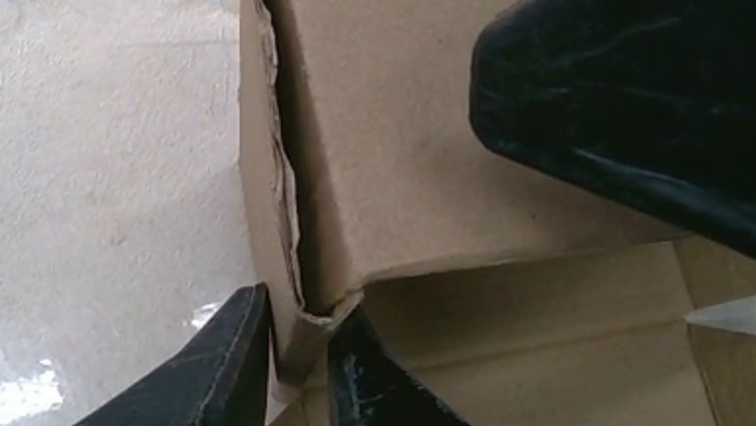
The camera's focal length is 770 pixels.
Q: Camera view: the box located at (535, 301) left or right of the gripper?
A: Right.
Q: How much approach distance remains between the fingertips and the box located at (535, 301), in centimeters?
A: About 2.3cm.
